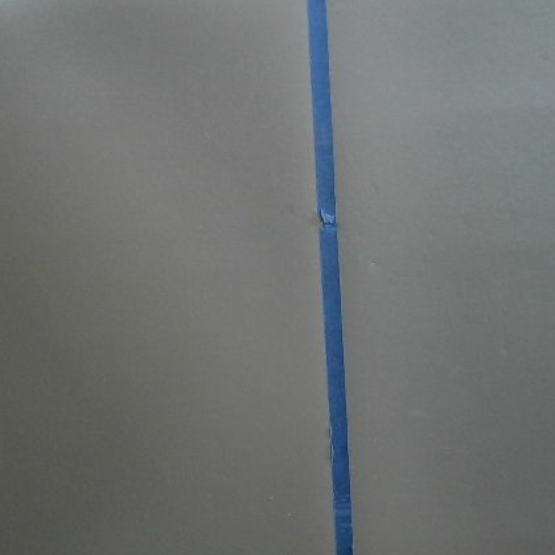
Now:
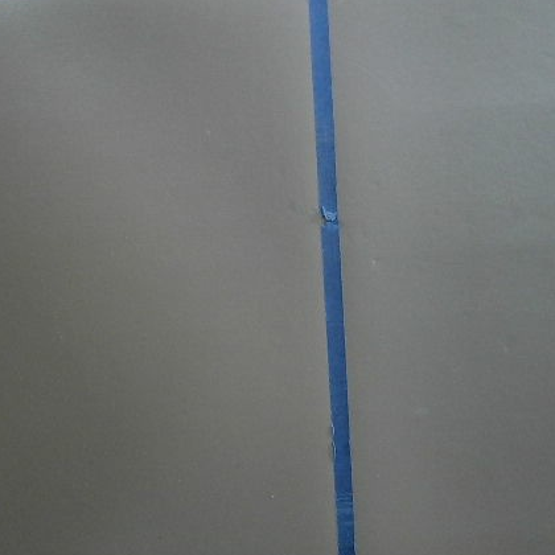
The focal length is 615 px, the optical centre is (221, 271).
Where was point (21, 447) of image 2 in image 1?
[20, 448]
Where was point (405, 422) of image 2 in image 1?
[402, 424]
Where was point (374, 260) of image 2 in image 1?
[372, 263]
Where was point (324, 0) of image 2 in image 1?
[322, 4]
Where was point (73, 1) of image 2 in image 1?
[72, 4]
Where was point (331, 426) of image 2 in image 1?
[329, 428]
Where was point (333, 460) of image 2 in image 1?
[331, 462]
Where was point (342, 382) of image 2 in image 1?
[341, 384]
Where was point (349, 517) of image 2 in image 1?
[347, 519]
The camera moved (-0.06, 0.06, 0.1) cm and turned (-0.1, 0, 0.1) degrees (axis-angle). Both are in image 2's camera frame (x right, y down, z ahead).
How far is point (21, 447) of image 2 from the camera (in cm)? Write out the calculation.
In image 1: (20, 448)
Lens distortion: small
Corrected for the turn = (20, 448) rotated by (0.1, 0, -0.1) degrees = (20, 447)
Parallax in x = 20 − 21 = -1 px, too small to triangulate
Depth ≈ 34.5 cm
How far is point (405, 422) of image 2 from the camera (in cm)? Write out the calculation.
In image 1: (402, 424)
Lens distortion: small
Corrected for the turn = (402, 424) rotated by (0.1, 0, -0.1) degrees = (402, 423)
Parallax in x = 402 − 405 = -3 px, too small to triangulate
Depth ≈ 34.2 cm
